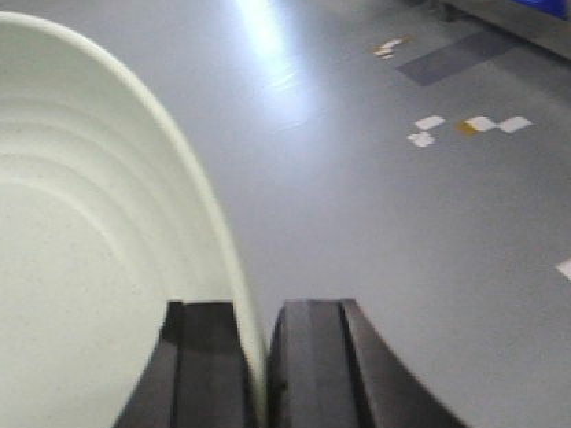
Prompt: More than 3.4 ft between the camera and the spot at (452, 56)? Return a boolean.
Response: True

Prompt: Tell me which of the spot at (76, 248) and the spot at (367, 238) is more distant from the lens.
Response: Probably the spot at (367, 238).

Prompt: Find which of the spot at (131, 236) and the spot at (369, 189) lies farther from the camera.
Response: The spot at (369, 189).

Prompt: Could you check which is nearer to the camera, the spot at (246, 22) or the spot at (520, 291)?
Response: The spot at (520, 291), by the look of it.

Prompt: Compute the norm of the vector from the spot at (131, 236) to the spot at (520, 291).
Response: About 4.1 ft.

